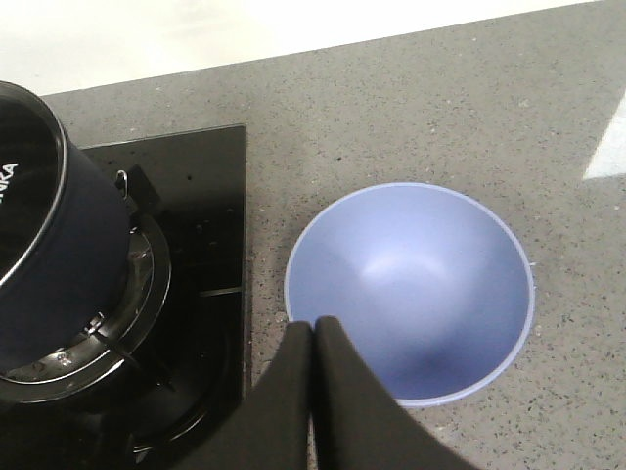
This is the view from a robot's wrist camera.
Operator: Checking: how far is the blue bowl near (411, 285) from my camera right now (cm)?
Robot: 36.4 cm
Operator: Checking: how far is pixel (388, 200) from my camera right now (cm)?
Robot: 34.4 cm
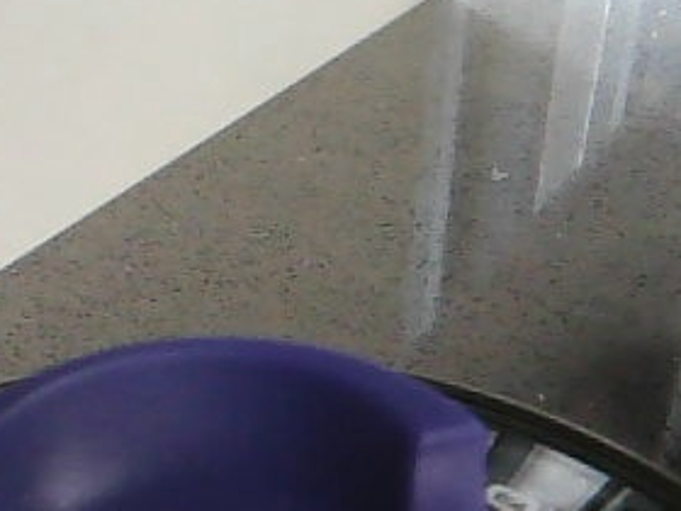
Operator: Checking: how far is pixel (276, 200) from my camera right now (cm)?
Robot: 52.0 cm
Operator: Checking: how far is pixel (261, 166) from my camera right now (cm)?
Robot: 54.3 cm
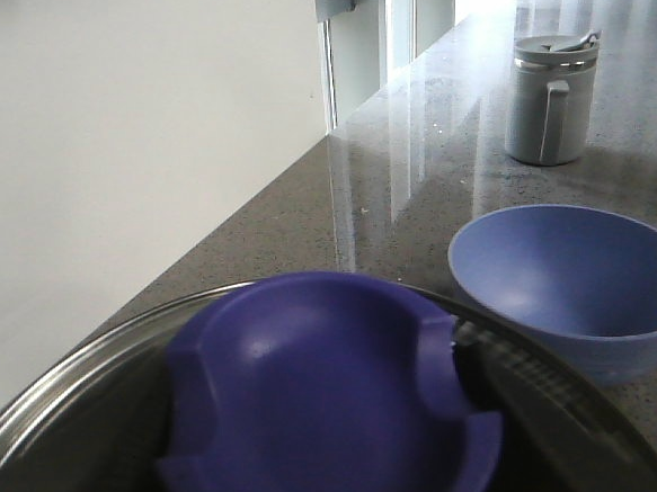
Operator: Checking: how far is pixel (299, 11) from my camera right now (cm)?
Robot: 62.6 cm
Operator: Checking: how far is the grey lidded jug near (550, 95) from my camera right now (cm)?
Robot: 56.9 cm
